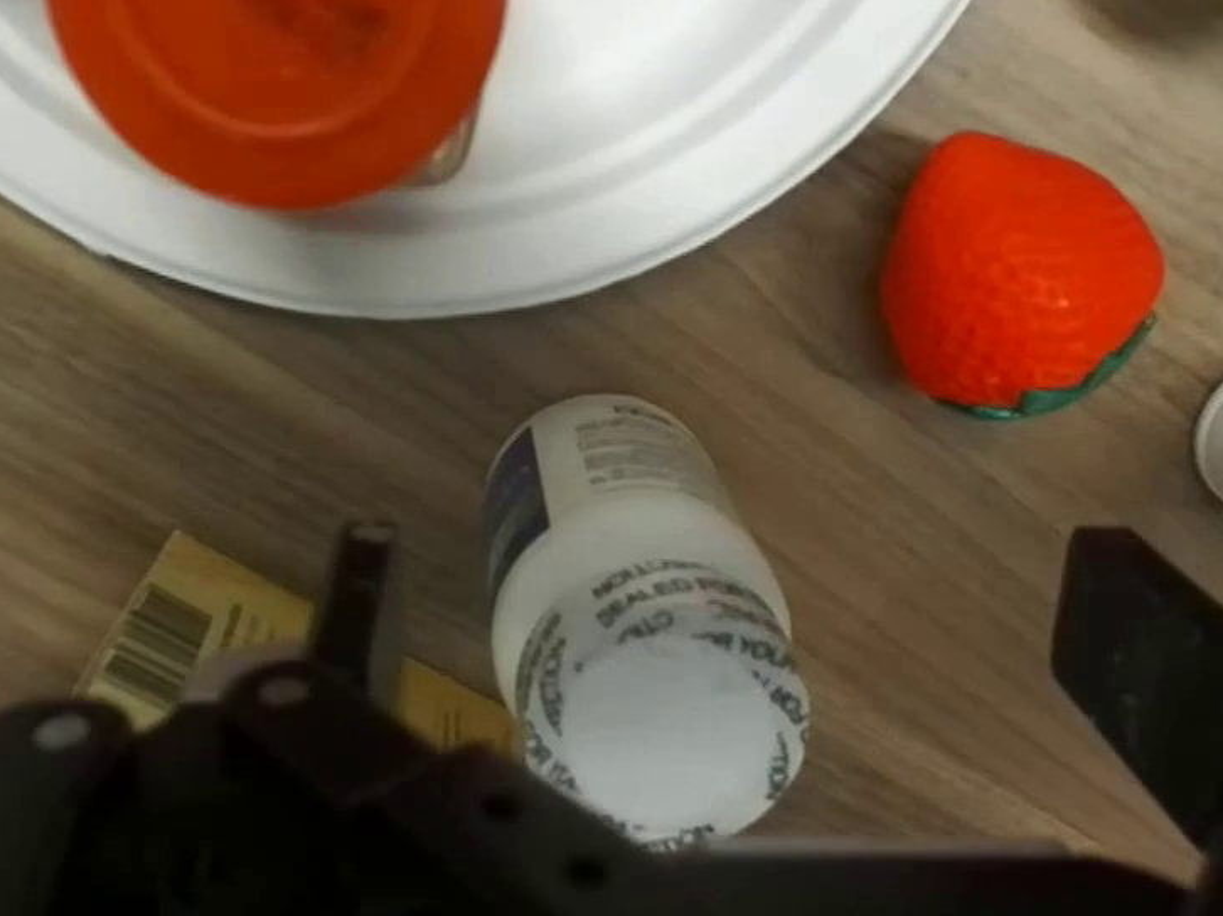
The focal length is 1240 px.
**Estimate the orange plushie at (1018, 271)'s real width, not how big it looks in the image.**
around 4.4 cm

**What's the camera's distance to the orange plushie at (1018, 271)?**
around 19.5 cm

